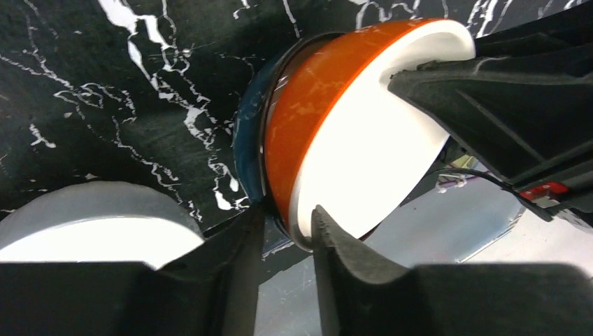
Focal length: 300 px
orange bowl in frame	yes
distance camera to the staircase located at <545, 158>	not visible
can see the dark blue bowl	yes
range to the point at <156, 194>	17.0 cm
the point at <536, 59> depth estimate	11.5 cm
